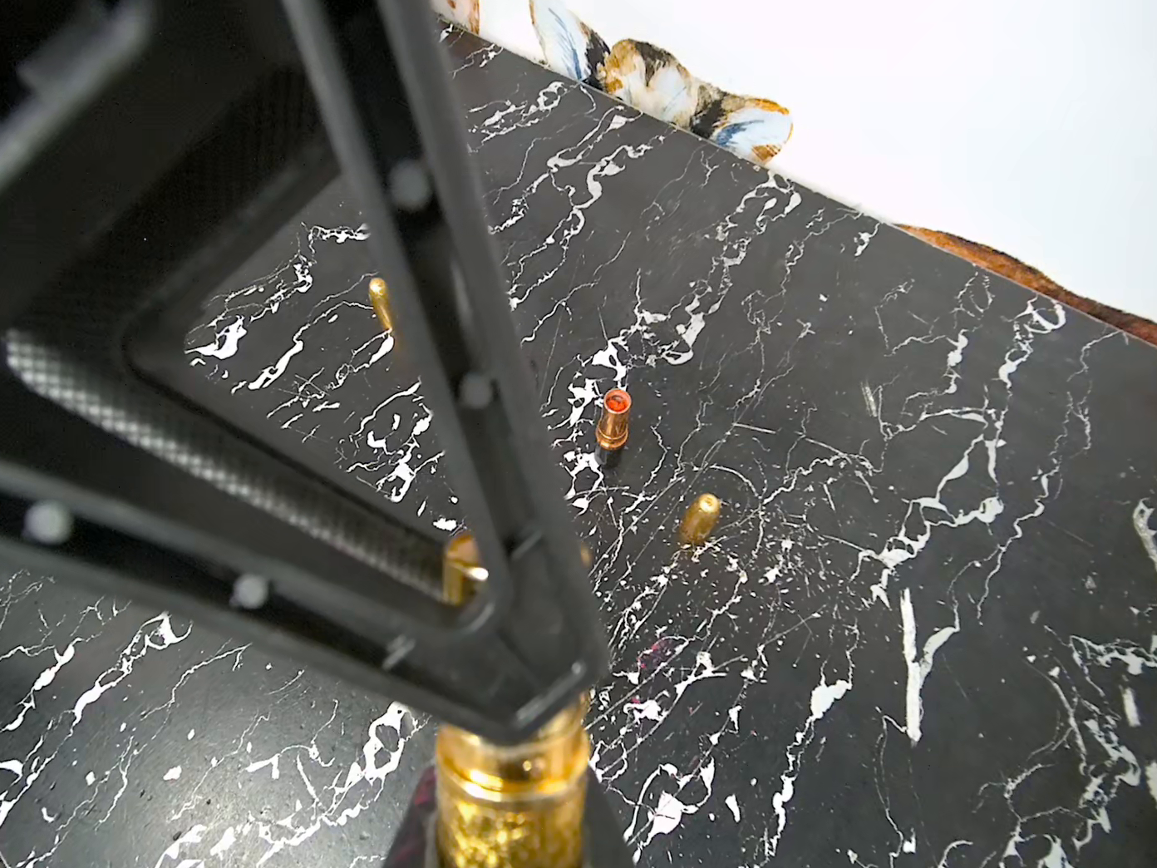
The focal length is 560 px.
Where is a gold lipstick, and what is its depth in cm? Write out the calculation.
Position in the image: (506, 840)
Endpoints: (436, 831), (582, 831)
Size in pixels = 582 - 436 = 146 px
Actual size ~ 1.8 cm
Distance = focal length * actual size / size in pixels = 560 * 1.8 / 146 = 6.9 cm
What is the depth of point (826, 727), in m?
0.310
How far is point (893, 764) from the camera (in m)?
0.300
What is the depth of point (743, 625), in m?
0.335
